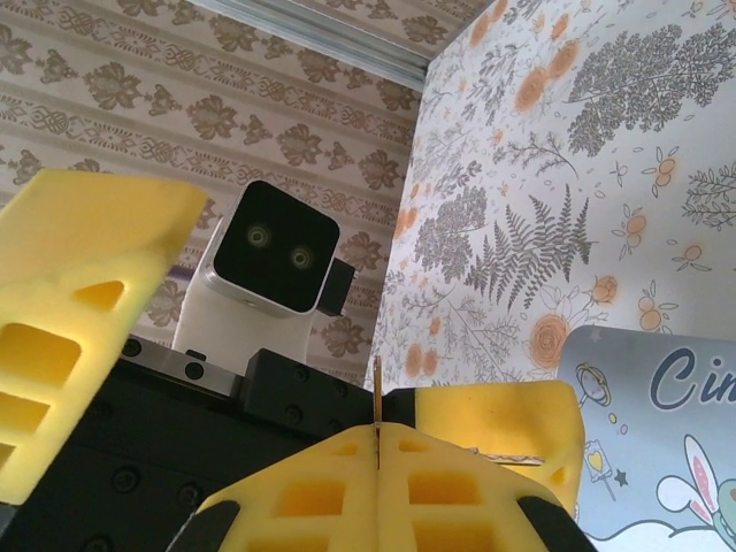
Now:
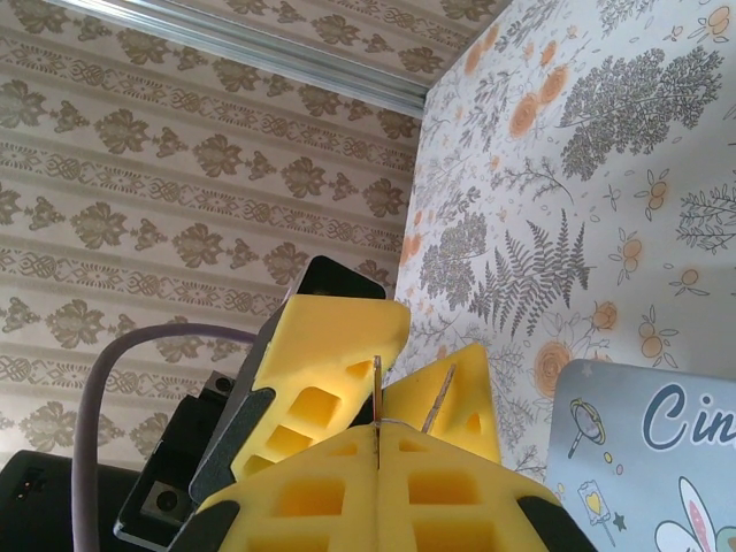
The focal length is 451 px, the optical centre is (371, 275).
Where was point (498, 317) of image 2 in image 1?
[495, 290]
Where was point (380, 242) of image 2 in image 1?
[373, 214]
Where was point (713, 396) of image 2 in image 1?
[724, 358]
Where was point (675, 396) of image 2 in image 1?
[685, 359]
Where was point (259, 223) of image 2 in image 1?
hidden
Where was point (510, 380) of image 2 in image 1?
[504, 351]
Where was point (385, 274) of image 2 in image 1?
[378, 247]
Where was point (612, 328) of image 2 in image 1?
[611, 301]
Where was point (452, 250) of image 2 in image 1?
[449, 223]
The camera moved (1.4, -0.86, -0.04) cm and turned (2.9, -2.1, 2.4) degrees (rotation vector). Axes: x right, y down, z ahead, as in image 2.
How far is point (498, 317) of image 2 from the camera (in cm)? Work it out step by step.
In image 1: (495, 290)
Lens distortion: small
Without the rotation = (495, 290) rotated by (-2.9, 2.1, -2.4) degrees = (514, 308)
Parallax in x = 514 - 498 = 16 px
Pixels from centre = 514 - 371 = 143 px
Depth = (focal length × move right - pixels from centre × move ahead) / parallax = (451 × 1.4 - 143 × (-0.04)) / 16 = (631.4 - (-5.72)) / 16 = 637.12 / 16 = 39.8 cm
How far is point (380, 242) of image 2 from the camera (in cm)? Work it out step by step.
In image 1: (373, 214)
Lens distortion: small
Without the rotation = (373, 214) rotated by (-2.9, 2.1, -2.4) degrees = (387, 237)
Parallax in x = 387 - 380 = 7 px, too small to triangulate
Depth ≈ 75.5 cm
